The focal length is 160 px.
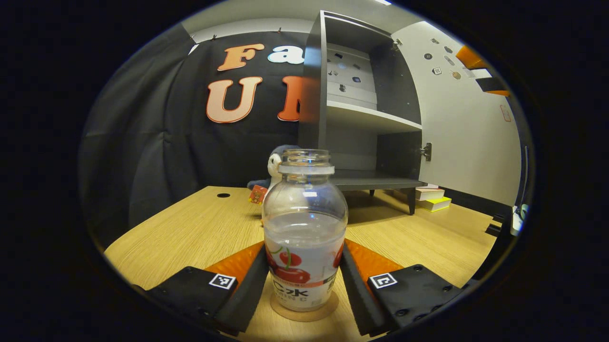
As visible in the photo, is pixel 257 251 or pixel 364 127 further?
pixel 364 127

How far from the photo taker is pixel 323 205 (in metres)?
0.10

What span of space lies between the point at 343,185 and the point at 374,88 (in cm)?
64.0

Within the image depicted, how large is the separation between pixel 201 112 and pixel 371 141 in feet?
2.91

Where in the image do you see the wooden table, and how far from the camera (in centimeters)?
(199,232), 27.3 centimeters

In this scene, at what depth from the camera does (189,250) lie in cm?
20.1

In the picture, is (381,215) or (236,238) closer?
(236,238)

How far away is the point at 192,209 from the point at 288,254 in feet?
1.51

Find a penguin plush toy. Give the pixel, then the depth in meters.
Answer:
(273, 166), 0.348 meters

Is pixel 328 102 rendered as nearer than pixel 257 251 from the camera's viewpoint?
No

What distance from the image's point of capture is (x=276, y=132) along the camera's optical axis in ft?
2.32

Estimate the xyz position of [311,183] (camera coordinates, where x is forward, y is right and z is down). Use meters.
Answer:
(0.103, 0.006, 0.008)

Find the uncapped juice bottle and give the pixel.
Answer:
(304, 228)

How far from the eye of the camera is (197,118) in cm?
63.4

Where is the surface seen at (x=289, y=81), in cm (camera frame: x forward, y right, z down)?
(66.3, -7.5, -54.5)

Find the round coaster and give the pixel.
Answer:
(304, 315)

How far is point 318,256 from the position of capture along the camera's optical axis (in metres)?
0.09

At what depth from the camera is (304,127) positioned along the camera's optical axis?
462mm

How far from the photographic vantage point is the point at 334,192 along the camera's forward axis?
106mm

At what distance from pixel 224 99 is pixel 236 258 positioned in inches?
33.06

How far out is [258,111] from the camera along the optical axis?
2.228 feet
